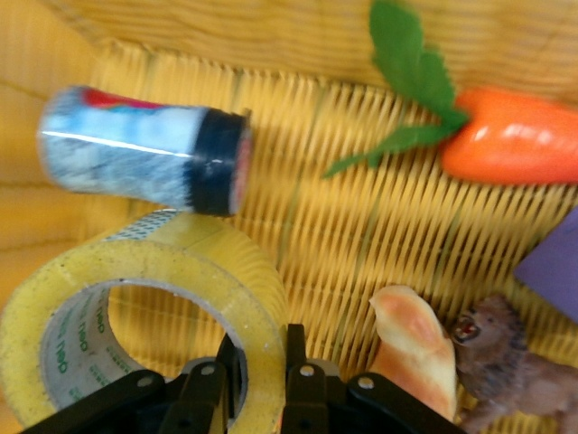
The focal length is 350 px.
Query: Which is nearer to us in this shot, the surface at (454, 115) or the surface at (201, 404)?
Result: It's the surface at (201, 404).
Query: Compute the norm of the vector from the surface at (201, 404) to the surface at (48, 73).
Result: That's roughly 16.3 cm.
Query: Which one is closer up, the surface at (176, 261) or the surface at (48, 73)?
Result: The surface at (176, 261) is the nearer one.
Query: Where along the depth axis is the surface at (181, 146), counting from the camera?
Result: The surface at (181, 146) sits about 13.4 cm away.
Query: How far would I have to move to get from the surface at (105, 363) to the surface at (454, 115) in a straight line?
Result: approx 19.3 cm
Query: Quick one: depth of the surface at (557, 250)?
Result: Roughly 17.2 cm.
